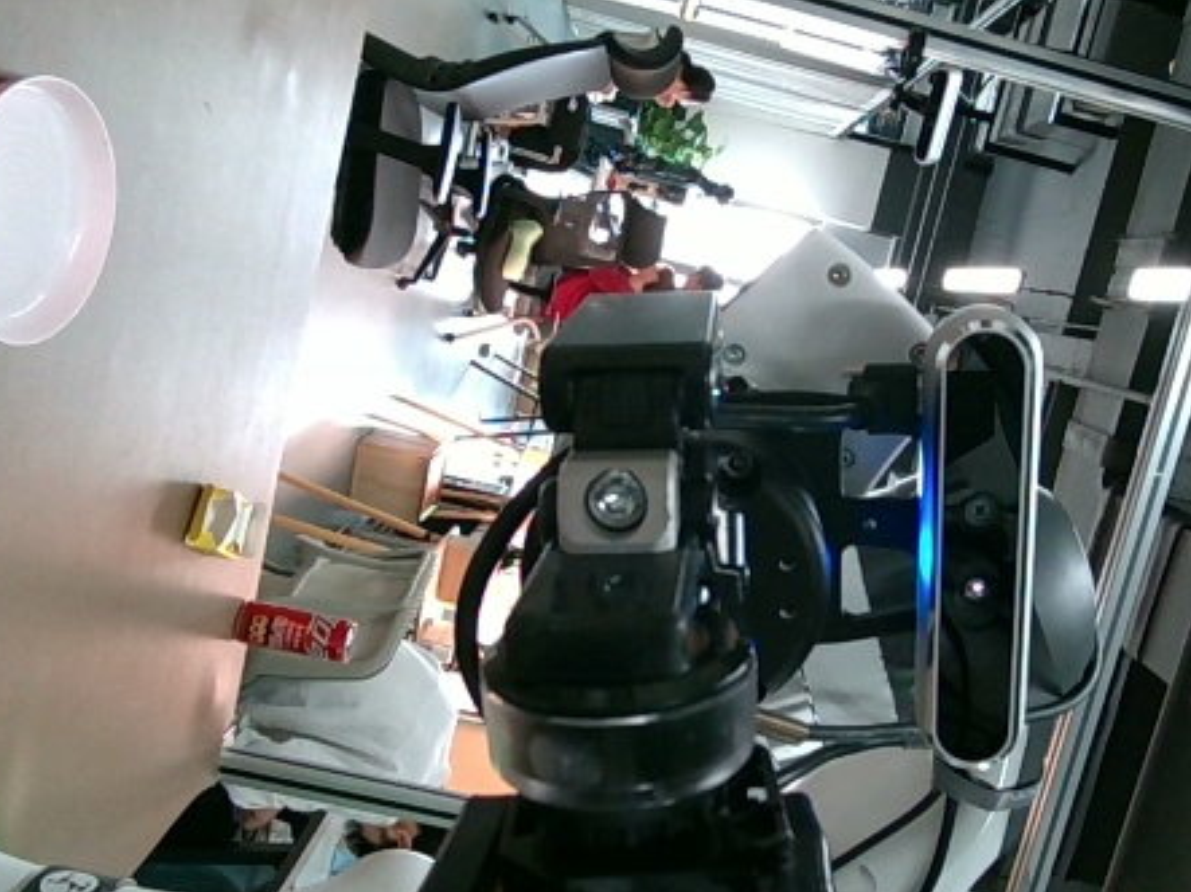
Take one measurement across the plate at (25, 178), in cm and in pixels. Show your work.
Actual size ≈ 17.9 cm
Edge pixels: (21, 81), (21, 345)
Size in pixels = 345 - 81 = 264 px
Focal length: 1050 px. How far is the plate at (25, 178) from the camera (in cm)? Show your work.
Distance from the camera = focal length · actual size / size in pixels = 1050 · 17.9 / 264 = 71.2 cm
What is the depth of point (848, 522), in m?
0.244
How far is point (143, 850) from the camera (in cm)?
121.5
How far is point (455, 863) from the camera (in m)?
0.138
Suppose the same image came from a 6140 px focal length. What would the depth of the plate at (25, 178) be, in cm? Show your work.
Distance from the camera = focal length · actual size / size in pixels = 6140 · 17.9 / 264 = 416.3 cm
